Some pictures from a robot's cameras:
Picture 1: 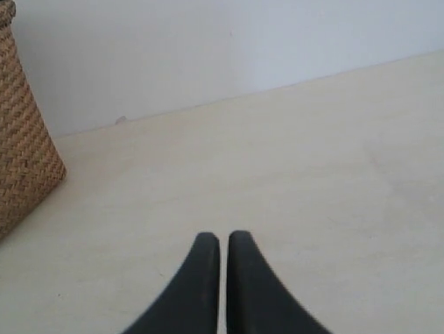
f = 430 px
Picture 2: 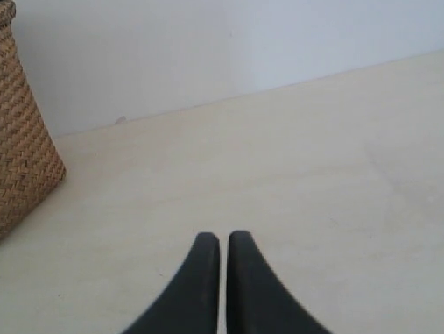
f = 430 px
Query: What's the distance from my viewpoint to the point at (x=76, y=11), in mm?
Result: 623
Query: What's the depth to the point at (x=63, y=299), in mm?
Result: 406
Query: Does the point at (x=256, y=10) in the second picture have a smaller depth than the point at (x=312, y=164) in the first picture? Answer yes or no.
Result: No
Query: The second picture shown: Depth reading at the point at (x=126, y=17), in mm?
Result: 629
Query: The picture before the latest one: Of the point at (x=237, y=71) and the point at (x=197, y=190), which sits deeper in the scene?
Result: point at (x=237, y=71)
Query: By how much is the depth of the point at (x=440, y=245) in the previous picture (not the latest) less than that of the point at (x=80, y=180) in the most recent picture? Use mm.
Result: 240
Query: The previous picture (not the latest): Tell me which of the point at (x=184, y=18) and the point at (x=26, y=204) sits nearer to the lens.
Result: point at (x=26, y=204)
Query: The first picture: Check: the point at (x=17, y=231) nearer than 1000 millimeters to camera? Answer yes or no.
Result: Yes
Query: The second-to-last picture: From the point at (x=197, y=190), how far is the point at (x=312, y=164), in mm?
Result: 136
